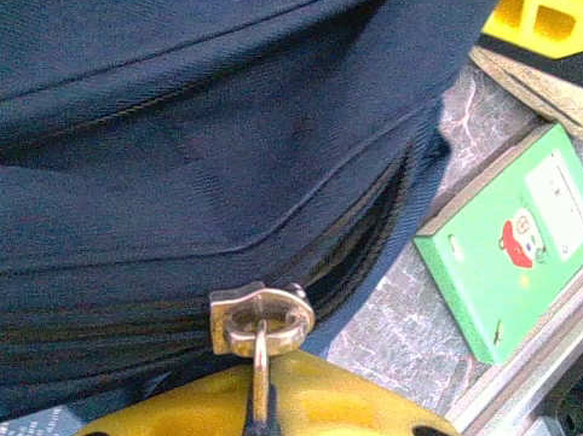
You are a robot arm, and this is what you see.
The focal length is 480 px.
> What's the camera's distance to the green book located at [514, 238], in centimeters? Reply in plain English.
From where the picture was taken, the green book located at [514, 238] is about 30.2cm away.
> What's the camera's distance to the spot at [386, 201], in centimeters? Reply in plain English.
From where the picture was taken, the spot at [386, 201] is about 8.5cm away.
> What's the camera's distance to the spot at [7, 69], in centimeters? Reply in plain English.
From where the picture was taken, the spot at [7, 69] is about 7.8cm away.
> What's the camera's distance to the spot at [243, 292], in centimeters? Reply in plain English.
From where the picture was taken, the spot at [243, 292] is about 6.7cm away.
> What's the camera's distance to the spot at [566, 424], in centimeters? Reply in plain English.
From where the picture was taken, the spot at [566, 424] is about 33.5cm away.
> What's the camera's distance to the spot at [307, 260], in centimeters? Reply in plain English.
From where the picture was taken, the spot at [307, 260] is about 7.5cm away.
